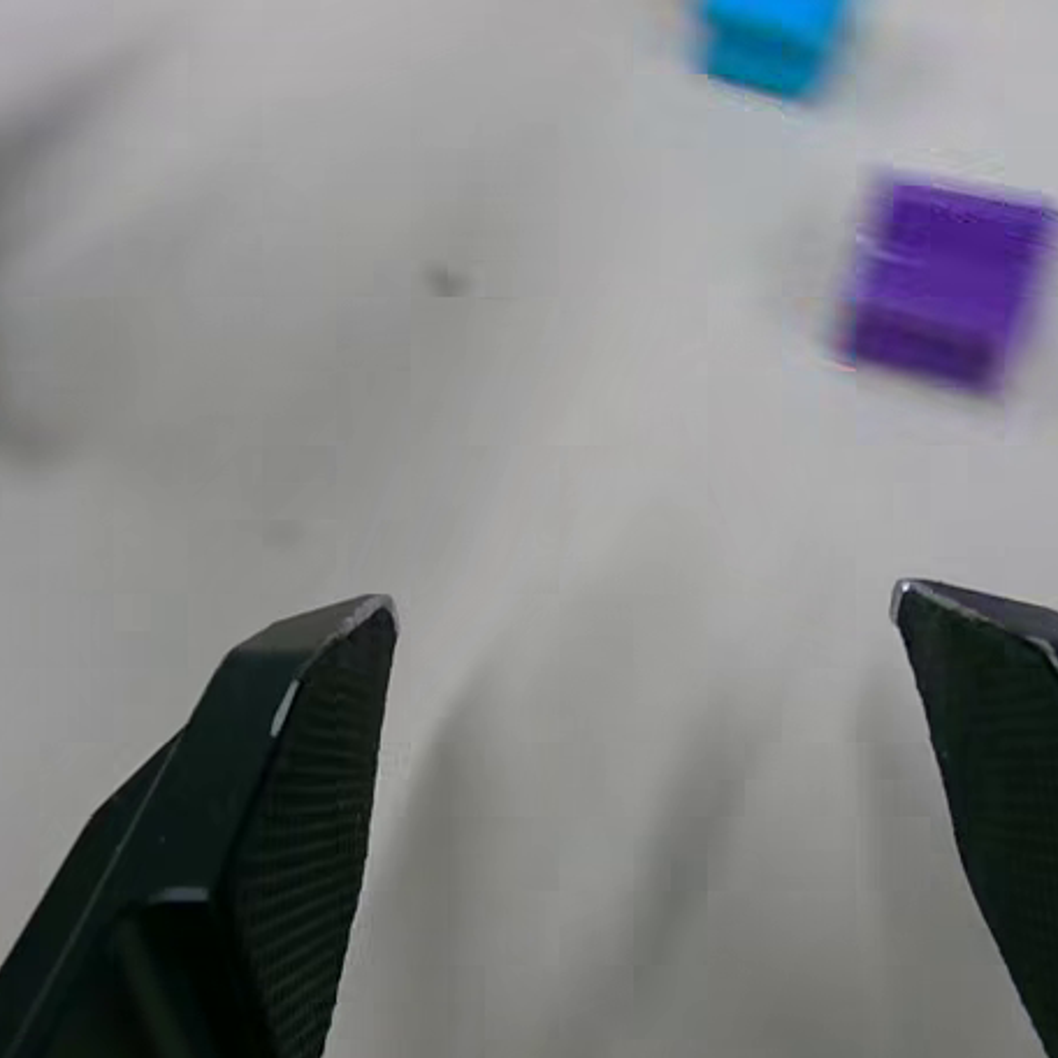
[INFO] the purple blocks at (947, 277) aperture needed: 31 mm
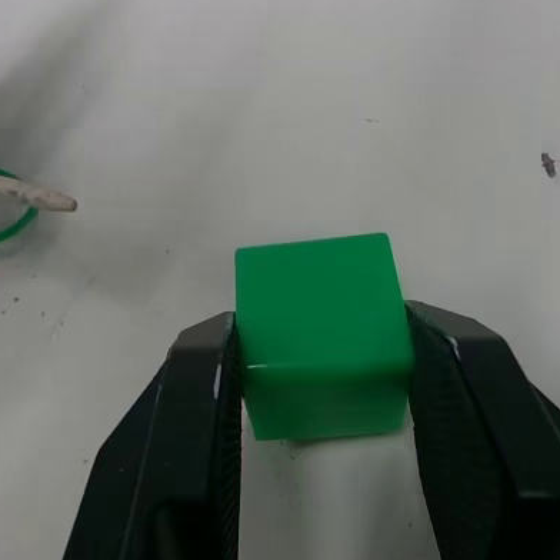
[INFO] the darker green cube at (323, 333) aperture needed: 27 mm
